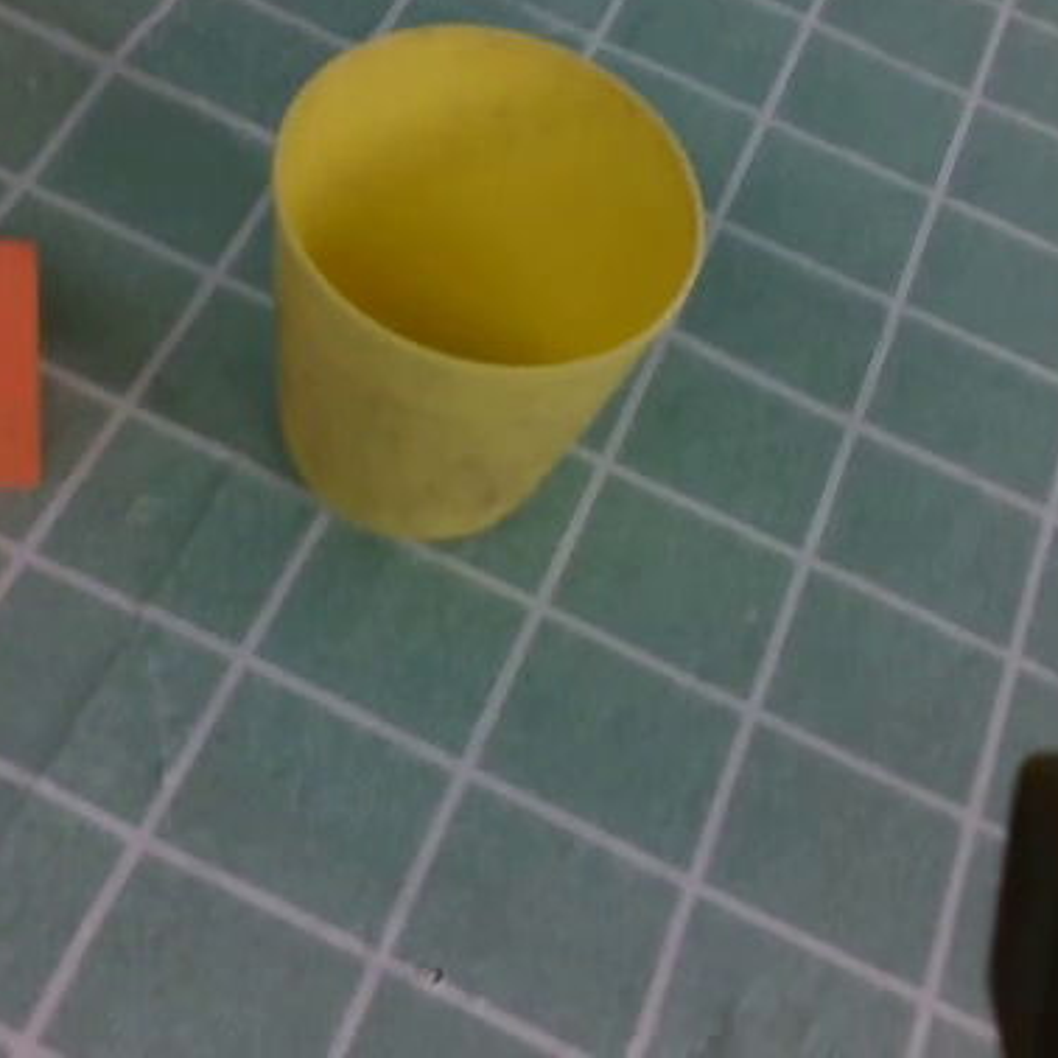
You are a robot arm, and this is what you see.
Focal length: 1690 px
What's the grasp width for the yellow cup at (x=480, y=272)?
75 millimeters
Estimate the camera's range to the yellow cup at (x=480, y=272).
366 millimeters
